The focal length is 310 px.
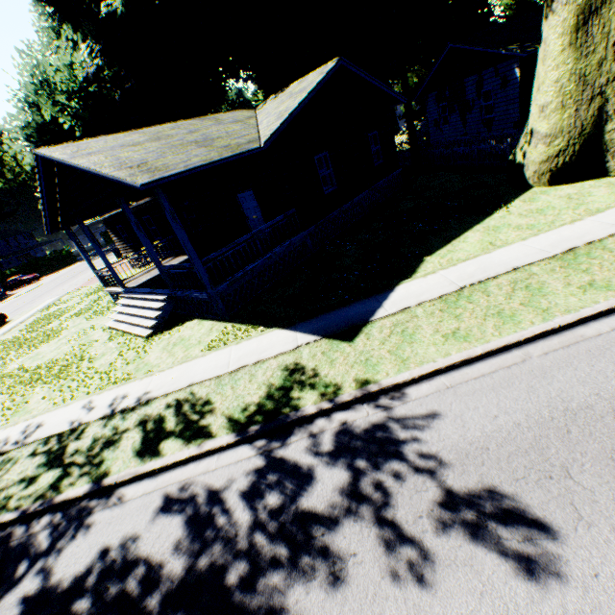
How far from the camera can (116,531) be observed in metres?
4.61

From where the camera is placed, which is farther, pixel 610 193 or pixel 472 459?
pixel 610 193

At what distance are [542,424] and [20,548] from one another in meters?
8.02

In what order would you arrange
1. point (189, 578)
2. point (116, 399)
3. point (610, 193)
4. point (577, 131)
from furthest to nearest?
point (577, 131) > point (610, 193) > point (116, 399) > point (189, 578)

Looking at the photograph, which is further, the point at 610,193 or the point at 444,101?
the point at 444,101

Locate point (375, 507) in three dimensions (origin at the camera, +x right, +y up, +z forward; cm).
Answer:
(82, -243, 372)

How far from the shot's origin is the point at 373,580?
313 cm

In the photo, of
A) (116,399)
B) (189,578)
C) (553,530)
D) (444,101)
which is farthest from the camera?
(444,101)

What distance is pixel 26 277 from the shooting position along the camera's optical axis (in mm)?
45281

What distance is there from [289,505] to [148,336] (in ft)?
29.6

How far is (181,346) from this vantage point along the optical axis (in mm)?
9523

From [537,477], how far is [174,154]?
438 inches

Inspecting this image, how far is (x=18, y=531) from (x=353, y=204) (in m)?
15.4

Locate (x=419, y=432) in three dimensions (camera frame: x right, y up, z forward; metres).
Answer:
(1.60, -1.79, 4.39)

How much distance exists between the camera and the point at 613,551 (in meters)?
2.76

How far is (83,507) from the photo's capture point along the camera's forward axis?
5.23 metres

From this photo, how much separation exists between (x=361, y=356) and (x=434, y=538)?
3.19 metres

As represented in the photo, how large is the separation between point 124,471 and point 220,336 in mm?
4263

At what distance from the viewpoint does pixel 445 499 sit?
356cm

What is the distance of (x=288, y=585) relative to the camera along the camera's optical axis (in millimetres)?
3330

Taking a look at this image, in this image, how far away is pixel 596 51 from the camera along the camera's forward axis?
904 cm

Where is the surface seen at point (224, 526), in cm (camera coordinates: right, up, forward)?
(-112, -294, 414)

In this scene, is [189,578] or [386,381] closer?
[189,578]
